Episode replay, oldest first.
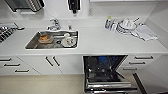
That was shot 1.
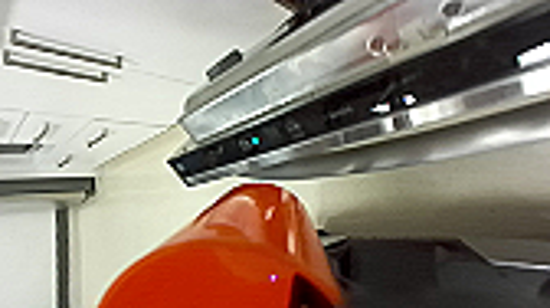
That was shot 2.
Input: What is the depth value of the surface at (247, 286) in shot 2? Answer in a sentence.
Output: The surface at (247, 286) in shot 2 has a depth from the camera of 114 mm.
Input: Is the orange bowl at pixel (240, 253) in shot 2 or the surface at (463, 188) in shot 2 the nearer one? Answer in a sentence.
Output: Of the surface at (463, 188) in shot 2 and the orange bowl at pixel (240, 253) in shot 2, the one nearer the lens is the orange bowl at pixel (240, 253) in shot 2.
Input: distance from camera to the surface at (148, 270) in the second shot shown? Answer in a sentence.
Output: The surface at (148, 270) in the second shot shown sits 112 mm from the camera.
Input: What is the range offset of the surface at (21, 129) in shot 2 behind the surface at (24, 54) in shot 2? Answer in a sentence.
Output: Measured from the camera, the surface at (21, 129) in shot 2 sits behind the surface at (24, 54) in shot 2 by 483 mm.
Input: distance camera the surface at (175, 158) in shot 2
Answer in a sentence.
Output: The surface at (175, 158) in shot 2 appears at a camera distance of 437 mm.
